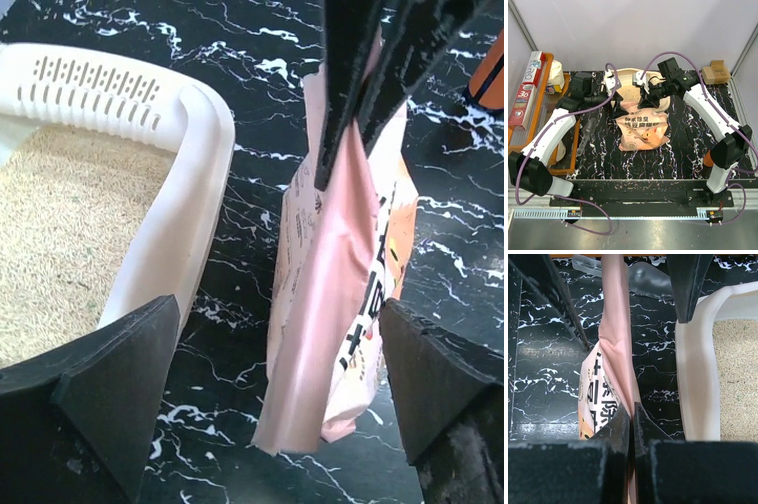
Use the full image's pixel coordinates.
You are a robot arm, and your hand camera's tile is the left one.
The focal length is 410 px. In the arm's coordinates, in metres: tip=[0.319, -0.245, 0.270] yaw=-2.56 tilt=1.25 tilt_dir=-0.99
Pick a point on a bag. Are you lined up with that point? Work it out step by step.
Bag: pixel (338, 263)
Where the gripper would land if it went straight down: (272, 377)
Error right in the picture: about 0.017 m
Error up in the picture: about 0.004 m
Picture right, in the arm's axes = (cos(yaw), sin(yaw)) = (cos(-2.56), sin(-2.56)) = (-0.836, -0.549)
Picture up, in the arm's axes = (-sin(yaw), cos(yaw)) = (0.549, -0.836)
Move = error right * picture right + error up * picture up = 0.017 * (-0.836, -0.549) + 0.004 * (0.549, -0.836) = (-0.012, -0.013) m
Target = tip + move = (0.319, -0.245) + (-0.012, -0.013) = (0.307, -0.258) m
Length of the move = sqrt((-0.012)^2 + (-0.013)^2) = 0.018 m
Lined up (within 0.02 m)? 0.018 < 0.02, so yes
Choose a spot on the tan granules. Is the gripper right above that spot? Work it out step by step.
Tan granules: pixel (39, 252)
Where the gripper would land if it went straight down: (272, 377)
Error right in the picture: about -0.229 m
Error up in the picture: about 0.109 m
Picture right, in the arm's axes = (cos(yaw), sin(yaw)) = (cos(-2.56), sin(-2.56)) = (-0.836, -0.549)
Picture up, in the arm's axes = (-sin(yaw), cos(yaw)) = (0.549, -0.836)
Move = error right * picture right + error up * picture up = -0.229 * (-0.836, -0.549) + 0.109 * (0.549, -0.836) = (0.251, 0.035) m
Target = tip + move = (0.319, -0.245) + (0.251, 0.035) = (0.570, -0.210) m
Length of the move = sqrt(0.251^2 + 0.035^2) = 0.253 m
Lined up (within 0.02 m)? 0.253 >= 0.02, so no
